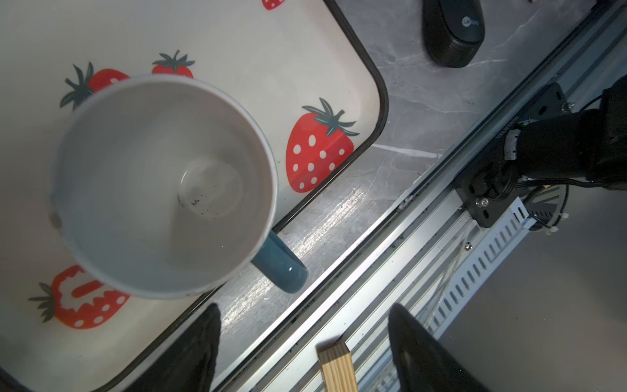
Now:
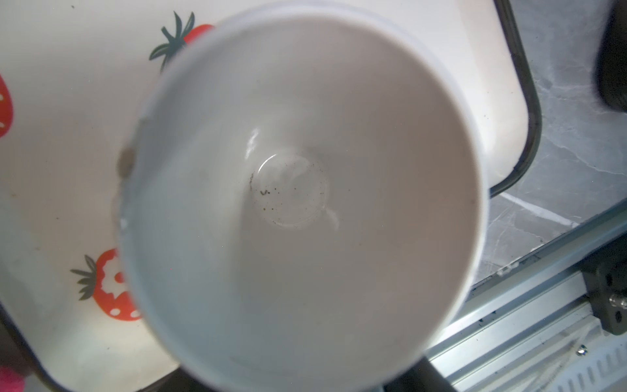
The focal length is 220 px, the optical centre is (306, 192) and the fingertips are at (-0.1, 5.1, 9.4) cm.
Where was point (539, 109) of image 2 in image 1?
[381, 77]
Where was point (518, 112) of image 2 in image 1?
[370, 83]
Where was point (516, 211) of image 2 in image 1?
[394, 156]
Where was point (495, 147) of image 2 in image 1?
[362, 113]
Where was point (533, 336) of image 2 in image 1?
[433, 246]
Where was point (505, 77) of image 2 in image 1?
[353, 60]
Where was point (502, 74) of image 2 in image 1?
[351, 58]
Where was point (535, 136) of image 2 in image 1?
[385, 98]
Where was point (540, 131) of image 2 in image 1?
[387, 93]
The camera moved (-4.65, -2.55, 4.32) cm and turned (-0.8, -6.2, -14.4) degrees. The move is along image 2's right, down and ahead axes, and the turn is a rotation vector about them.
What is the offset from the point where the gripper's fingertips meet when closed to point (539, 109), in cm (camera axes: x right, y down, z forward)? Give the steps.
In image 1: (381, 77)
Lens distortion: small
Without the rotation = (381, 77) rotated by (0.8, 6.2, 14.4) degrees = (438, 94)
Parallax in x = 438 − 539 = -101 px
Pixels from centre = 438 − 306 = 132 px
Depth = (focal length × move right − pixels from centre × move ahead) / parallax = (220 × (-4.65) − 132 × 4.32) / (-101) = (-1023 − 570.24) / (-101) = -1593.24 / (-101) = 15.8 cm
Right of the camera ≈ 16.8 cm
Down from the camera ≈ -5.5 cm
From the fingertips = (right, down, depth) − fingertips = (16.8, -5.5, 15.8) − (-0.1, 5.1, 9.4) = (16.9, -10.6, 6.4) cm
Is that point where the fingertips would close? no
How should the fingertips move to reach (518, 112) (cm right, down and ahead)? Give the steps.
In image 1: (370, 83)
Lens distortion: small
Without the rotation = (370, 83) rotated by (0.8, 6.2, 14.4) degrees = (424, 98)
Parallax in x = 424 − 518 = -94 px
Pixels from centre = 424 − 306 = 118 px
Depth = (focal length × move right − pixels from centre × move ahead) / parallax = (220 × (-4.65) − 118 × 4.32) / (-94) = (-1023 − 509.76) / (-94) = -1532.76 / (-94) = 16.3 cm
Right of the camera ≈ 15.8 cm
Down from the camera ≈ -5.6 cm
From the fingertips = (right, down, depth) − fingertips = (15.8, -5.6, 16.3) − (-0.1, 5.1, 9.4) = (15.9, -10.7, 6.9) cm
Is that point where the fingertips would close? no
